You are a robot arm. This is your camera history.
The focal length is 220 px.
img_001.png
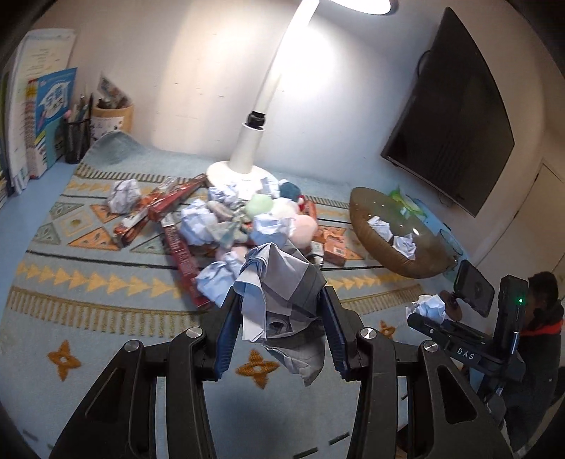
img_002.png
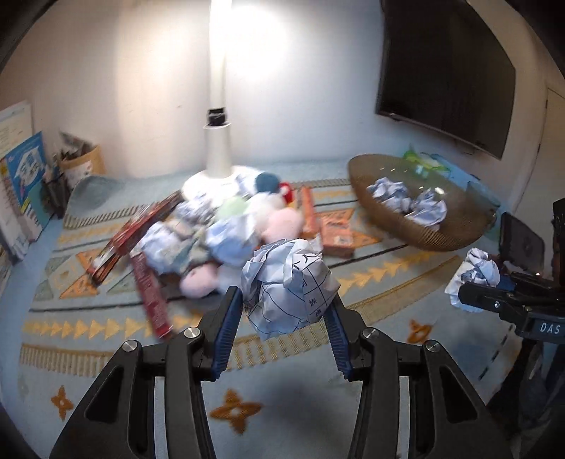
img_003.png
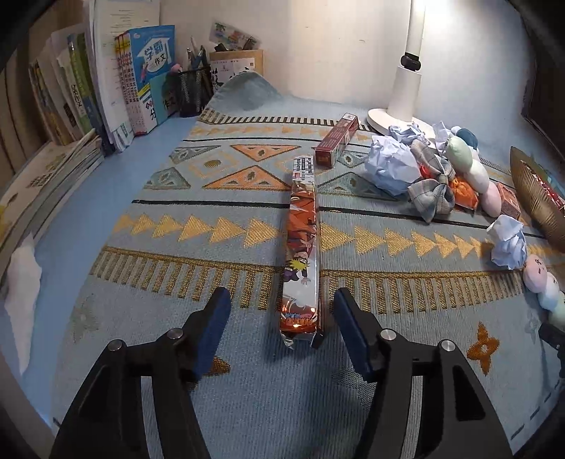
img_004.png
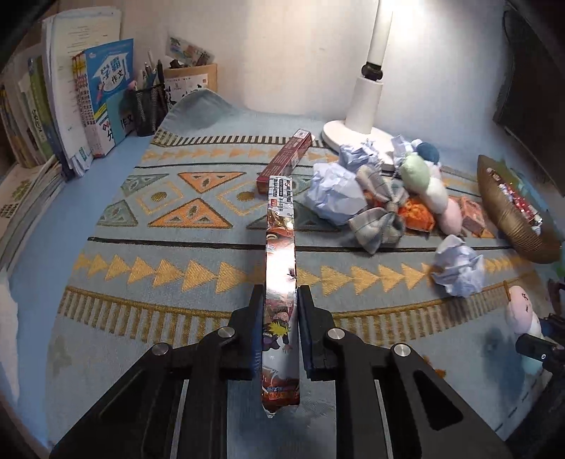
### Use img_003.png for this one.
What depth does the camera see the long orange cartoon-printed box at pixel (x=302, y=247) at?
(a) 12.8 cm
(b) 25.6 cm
a

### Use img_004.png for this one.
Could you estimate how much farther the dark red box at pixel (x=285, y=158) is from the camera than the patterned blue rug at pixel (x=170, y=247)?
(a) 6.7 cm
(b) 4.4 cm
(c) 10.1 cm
a

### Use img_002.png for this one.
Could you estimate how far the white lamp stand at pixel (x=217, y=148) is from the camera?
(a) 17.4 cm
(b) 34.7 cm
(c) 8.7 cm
b

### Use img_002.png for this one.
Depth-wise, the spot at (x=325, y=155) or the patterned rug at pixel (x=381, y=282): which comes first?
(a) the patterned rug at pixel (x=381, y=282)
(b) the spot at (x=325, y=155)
a

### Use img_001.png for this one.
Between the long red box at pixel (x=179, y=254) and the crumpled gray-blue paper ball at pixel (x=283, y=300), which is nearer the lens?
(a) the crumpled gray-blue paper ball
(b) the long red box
a

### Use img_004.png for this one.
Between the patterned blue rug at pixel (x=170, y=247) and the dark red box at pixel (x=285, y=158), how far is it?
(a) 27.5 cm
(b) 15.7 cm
b

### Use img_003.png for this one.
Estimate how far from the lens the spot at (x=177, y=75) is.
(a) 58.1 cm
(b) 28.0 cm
b

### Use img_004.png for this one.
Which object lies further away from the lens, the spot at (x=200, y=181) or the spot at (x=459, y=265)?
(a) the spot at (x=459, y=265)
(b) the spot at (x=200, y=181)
b

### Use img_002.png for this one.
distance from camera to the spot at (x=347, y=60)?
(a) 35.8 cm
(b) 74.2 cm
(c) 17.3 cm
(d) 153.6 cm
a

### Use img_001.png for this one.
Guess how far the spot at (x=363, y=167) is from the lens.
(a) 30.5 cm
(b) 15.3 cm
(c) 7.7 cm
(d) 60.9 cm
d

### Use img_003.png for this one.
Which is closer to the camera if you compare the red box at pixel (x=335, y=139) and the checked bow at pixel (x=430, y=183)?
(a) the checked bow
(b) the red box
a

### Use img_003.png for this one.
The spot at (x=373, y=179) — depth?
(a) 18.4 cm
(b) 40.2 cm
a

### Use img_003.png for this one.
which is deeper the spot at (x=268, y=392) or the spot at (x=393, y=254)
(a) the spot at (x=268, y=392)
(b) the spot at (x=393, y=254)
b

